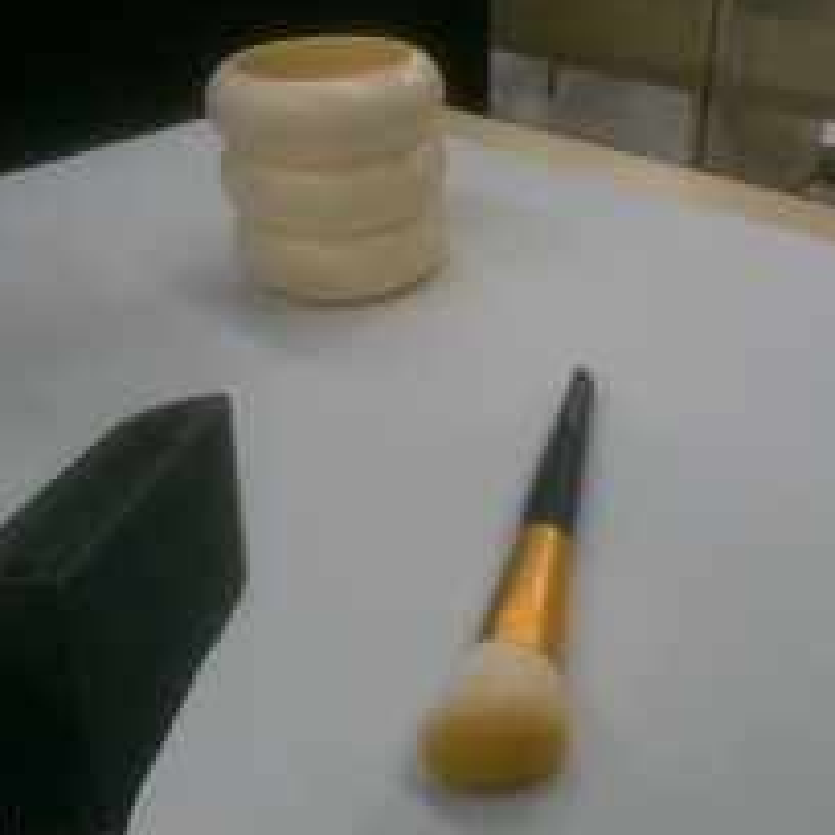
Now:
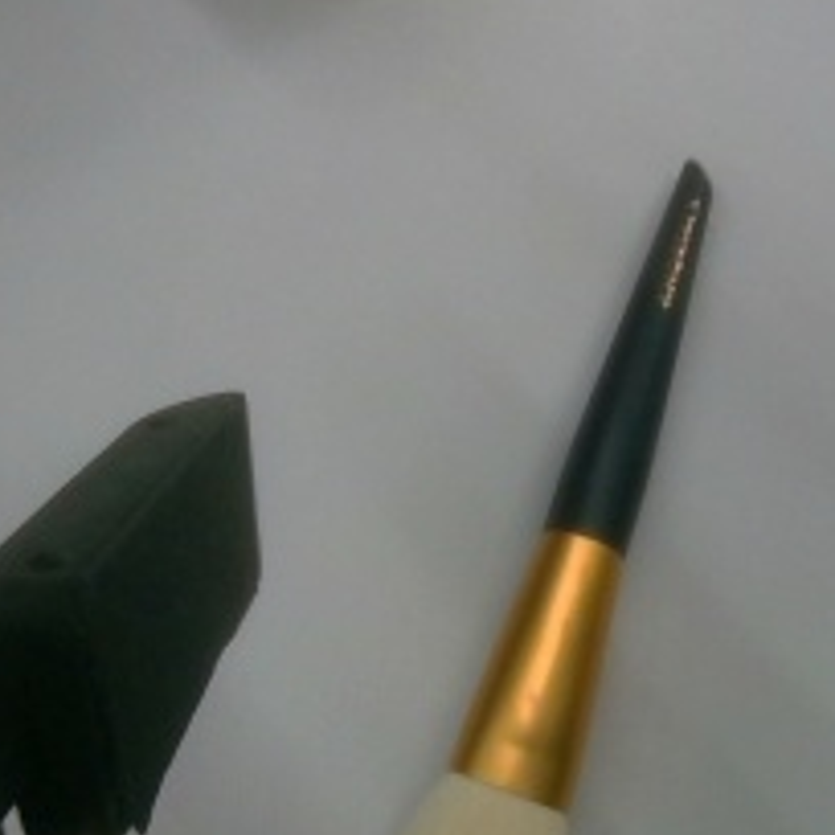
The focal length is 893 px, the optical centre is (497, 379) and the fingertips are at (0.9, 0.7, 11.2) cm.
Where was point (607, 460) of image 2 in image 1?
[558, 491]
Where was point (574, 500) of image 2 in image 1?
[540, 507]
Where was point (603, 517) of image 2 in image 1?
[561, 519]
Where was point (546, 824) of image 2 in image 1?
[545, 668]
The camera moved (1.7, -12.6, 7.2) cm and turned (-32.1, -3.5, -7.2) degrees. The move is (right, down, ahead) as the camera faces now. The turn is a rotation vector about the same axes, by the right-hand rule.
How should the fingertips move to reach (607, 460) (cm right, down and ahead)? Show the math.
Match in image 1: (558, 491)
Lens distortion: small
Without the rotation = (558, 491) rotated by (32.1, 3.5, 7.2) degrees = (641, -24)
Parallax in y = -24 - 460 = -484 px
Pixels from centre = -24 - 379 = -403 px
Depth = (focal length * move down - pixels from centre * move ahead) / parallax = (893 * (-12.6) - (-403) * 7.2) / (-484) = (-11251.8 - (-2901.6)) / (-484) = -8350.2 / (-484) = 17.3 cm
Right of the camera = (x - centre x) * depth / focal length = (607 - 497) * 17.3 / 893 = 2.1 cm
Down from the camera = (y - centre y) * depth / focal length = (460 - 379) * 17.3 / 893 = 1.6 cm
Offset = (right, down, depth) - fingertips = (2.1, 1.6, 17.3) - (0.9, 0.7, 11.2) = (1.2, 0.9, 6.1) cm
Between the fingers? no
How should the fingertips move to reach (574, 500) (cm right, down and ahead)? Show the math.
Match in image 1: (540, 507)
Lens distortion: small
Without the rotation = (540, 507) rotated by (32.1, 3.5, 7.2) degrees = (618, -8)
Parallax in y = -8 - 500 = -508 px
Pixels from centre = -8 - 379 = -387 px
Depth = (focal length * move down - pixels from centre * move ahead) / parallax = (893 * (-12.6) - (-387) * 7.2) / (-508) = (-11251.8 - (-2786.4)) / (-508) = -8465.4 / (-508) = 16.7 cm
Right of the camera = (x - centre x) * depth / focal length = (574 - 497) * 16.7 / 893 = 1.4 cm
Down from the camera = (y - centre y) * depth / focal length = (500 - 379) * 16.7 / 893 = 2.3 cm
Offset = (right, down, depth) - fingertips = (1.4, 2.3, 16.7) - (0.9, 0.7, 11.2) = (0.5, 1.6, 5.5) cm
Between the fingers? no
